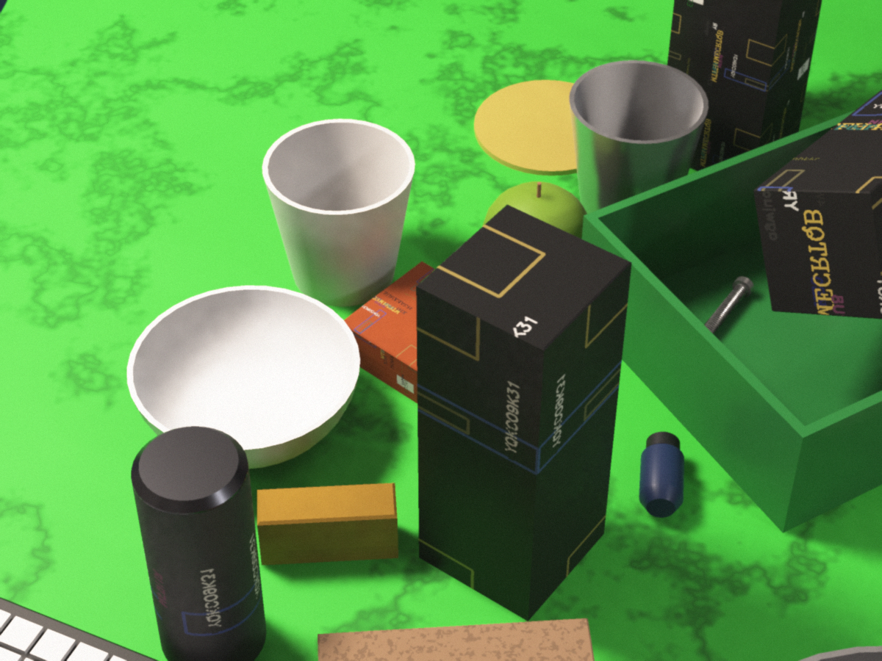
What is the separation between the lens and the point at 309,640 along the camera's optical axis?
897 mm

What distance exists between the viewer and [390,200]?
1.02 meters

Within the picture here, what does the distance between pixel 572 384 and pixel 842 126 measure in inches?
11.79

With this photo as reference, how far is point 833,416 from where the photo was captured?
0.91 m

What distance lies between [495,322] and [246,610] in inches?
7.67

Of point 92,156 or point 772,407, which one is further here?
point 92,156

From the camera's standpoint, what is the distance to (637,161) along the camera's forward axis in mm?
1059

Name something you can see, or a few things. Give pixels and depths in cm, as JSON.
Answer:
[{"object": "can", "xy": [200, 545], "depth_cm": 80.4}, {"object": "cup", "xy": [633, 115], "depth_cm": 112.6}]

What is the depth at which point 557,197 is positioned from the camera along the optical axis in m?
1.06

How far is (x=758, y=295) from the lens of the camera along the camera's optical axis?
3.538 feet

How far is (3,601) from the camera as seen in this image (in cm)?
89.7

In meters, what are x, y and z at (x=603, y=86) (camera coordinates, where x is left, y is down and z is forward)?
(-0.101, -0.152, 1.108)

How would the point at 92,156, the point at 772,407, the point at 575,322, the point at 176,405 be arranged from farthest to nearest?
1. the point at 92,156
2. the point at 176,405
3. the point at 772,407
4. the point at 575,322

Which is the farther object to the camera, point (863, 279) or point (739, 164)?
point (739, 164)

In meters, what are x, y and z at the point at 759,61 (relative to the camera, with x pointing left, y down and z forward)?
(-0.195, -0.165, 1.087)

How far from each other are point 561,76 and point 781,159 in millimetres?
222

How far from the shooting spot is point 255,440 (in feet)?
3.25

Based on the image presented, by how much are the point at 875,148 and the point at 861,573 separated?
0.758ft
